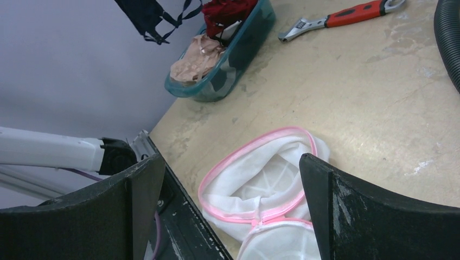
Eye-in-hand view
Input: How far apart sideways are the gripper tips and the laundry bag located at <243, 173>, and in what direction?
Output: Right by 1.6 centimetres.
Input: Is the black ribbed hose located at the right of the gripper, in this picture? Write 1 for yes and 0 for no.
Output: 1
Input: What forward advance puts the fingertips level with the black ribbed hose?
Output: 19.1 centimetres.
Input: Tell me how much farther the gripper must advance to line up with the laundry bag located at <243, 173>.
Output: 10.1 centimetres.
